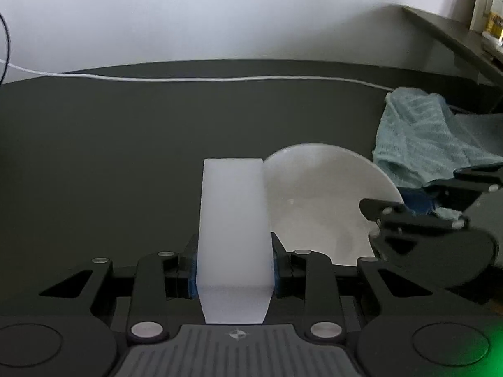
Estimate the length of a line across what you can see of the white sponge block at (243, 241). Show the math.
Real size ≈ 2.9 cm
Edges: (198, 241), (271, 241)
Size in the image = 271 - 198 = 73 px
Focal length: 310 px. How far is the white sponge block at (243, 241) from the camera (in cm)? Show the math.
Depth = focal length * real size / size in the image = 310 * 2.9 / 73 = 12.3 cm
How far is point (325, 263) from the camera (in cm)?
9.8
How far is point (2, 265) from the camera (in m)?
0.186
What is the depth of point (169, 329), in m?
0.061
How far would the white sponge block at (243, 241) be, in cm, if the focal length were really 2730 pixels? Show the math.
Depth = focal length * real size / size in the image = 2730 * 2.9 / 73 = 108.5 cm
